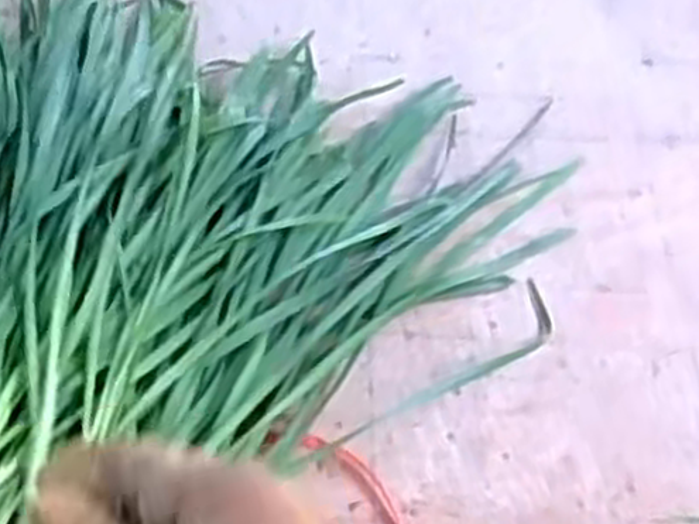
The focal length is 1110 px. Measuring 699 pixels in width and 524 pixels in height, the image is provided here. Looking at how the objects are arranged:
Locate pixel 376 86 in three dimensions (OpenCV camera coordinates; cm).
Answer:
(1.2, -9.7, 65.3)

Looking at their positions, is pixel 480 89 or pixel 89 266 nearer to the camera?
pixel 89 266

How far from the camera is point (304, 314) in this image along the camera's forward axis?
1.683 feet

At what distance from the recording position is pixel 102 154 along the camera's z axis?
51.7 cm

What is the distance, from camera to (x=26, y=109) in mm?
553

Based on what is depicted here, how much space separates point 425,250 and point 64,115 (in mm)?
190

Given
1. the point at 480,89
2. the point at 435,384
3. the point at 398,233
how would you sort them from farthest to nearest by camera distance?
the point at 480,89
the point at 398,233
the point at 435,384

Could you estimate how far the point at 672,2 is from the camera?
729 mm

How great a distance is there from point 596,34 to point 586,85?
4.7 cm

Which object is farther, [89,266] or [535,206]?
[535,206]

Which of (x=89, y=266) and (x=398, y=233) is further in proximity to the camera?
(x=398, y=233)

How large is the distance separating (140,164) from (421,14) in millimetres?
252

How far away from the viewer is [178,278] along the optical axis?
1.582ft

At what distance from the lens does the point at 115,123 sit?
21.33 inches

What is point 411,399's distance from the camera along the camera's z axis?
1.660 ft

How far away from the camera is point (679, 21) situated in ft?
2.356

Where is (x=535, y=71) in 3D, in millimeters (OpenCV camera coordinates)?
(102, -107, 680)

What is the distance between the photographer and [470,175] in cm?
61.8

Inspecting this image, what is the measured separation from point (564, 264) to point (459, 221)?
54 mm

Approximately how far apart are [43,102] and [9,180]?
0.246 feet

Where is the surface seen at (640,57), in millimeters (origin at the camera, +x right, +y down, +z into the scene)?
(161, -114, 694)

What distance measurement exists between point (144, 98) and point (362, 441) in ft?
0.687

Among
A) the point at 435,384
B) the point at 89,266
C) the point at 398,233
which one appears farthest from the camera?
the point at 398,233
